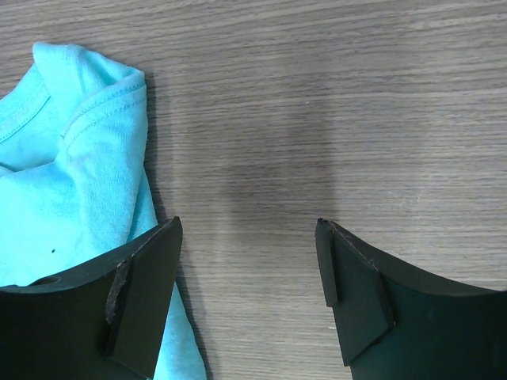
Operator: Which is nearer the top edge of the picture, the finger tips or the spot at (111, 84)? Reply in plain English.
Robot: The spot at (111, 84) is closer to the top edge than the finger tips.
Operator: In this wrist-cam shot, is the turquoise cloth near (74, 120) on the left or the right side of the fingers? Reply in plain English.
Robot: Relative to the gripper, the turquoise cloth near (74, 120) is on the left.
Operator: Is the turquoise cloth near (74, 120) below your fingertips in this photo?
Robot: No.
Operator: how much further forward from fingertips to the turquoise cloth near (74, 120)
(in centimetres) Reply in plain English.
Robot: The forward distance from the fingertips along the gripper's axis to the turquoise cloth near (74, 120) is 4.7 cm.
